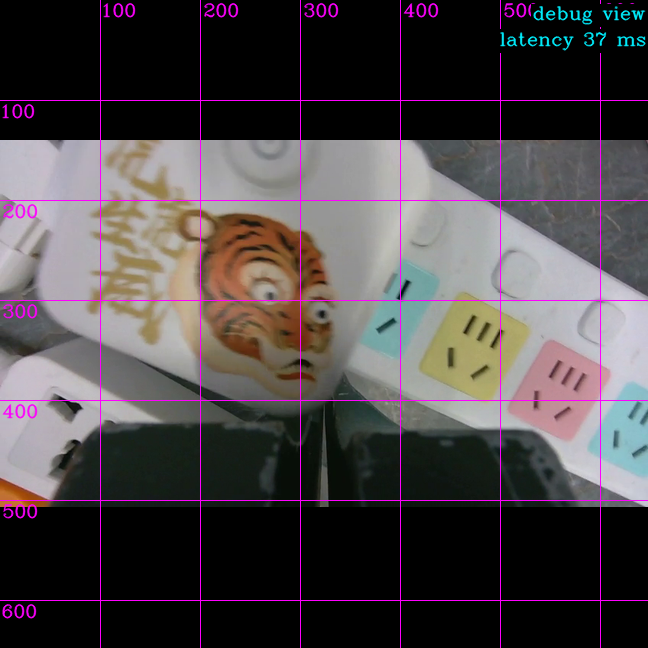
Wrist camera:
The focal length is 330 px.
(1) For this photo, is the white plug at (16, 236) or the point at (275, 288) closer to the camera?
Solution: the point at (275, 288)
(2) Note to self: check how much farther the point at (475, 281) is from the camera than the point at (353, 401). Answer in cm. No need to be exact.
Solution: 3cm
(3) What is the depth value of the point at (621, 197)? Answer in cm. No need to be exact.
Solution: 15cm
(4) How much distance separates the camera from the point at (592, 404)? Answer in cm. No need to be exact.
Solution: 13cm
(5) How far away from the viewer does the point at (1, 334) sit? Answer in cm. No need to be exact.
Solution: 14cm
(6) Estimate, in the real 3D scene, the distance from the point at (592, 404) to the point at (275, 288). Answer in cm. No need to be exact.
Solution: 15cm
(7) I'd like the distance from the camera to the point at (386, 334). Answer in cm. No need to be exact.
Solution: 12cm
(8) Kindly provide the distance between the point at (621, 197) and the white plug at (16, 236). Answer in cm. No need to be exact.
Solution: 25cm
